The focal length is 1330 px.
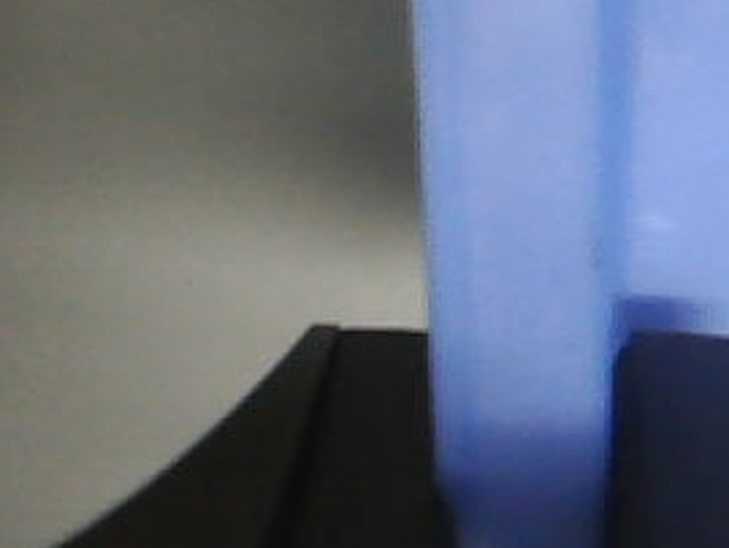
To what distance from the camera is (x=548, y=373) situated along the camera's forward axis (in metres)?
0.10

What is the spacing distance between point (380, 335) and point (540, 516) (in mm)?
21

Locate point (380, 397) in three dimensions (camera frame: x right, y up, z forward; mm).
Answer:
(1, -9, 104)

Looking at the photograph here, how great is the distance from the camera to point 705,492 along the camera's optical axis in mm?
90

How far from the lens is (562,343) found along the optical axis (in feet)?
0.32

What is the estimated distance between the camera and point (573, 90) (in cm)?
8.9

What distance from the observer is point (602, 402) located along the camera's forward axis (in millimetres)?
99

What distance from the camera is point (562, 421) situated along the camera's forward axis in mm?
99

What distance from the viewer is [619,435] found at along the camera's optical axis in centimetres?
10.1

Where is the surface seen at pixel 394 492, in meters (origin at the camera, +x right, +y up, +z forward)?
(0.002, -0.015, 0.094)

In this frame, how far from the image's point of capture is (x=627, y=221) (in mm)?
140

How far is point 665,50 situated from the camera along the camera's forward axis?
0.13 m

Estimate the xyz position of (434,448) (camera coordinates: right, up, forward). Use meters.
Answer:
(0.005, -0.013, 0.098)
